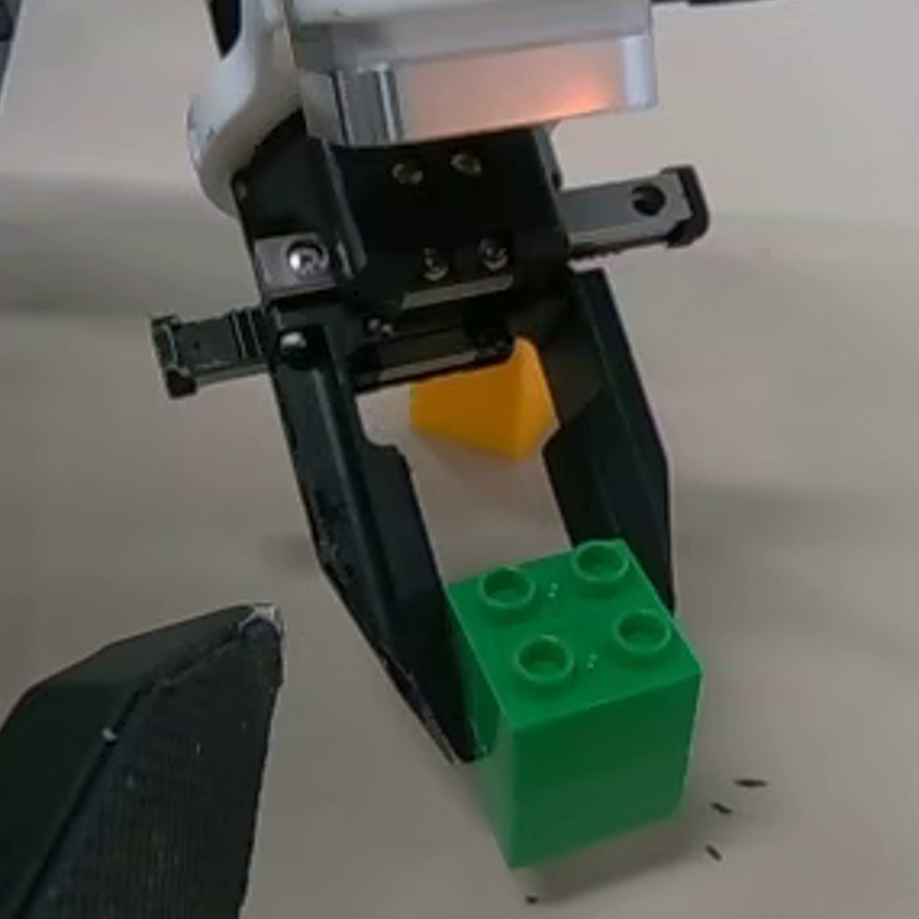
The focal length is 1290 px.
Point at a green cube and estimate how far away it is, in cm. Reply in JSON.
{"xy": [585, 675], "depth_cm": 18.6}
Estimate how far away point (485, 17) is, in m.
0.14
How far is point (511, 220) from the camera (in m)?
0.21
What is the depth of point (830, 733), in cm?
24.2
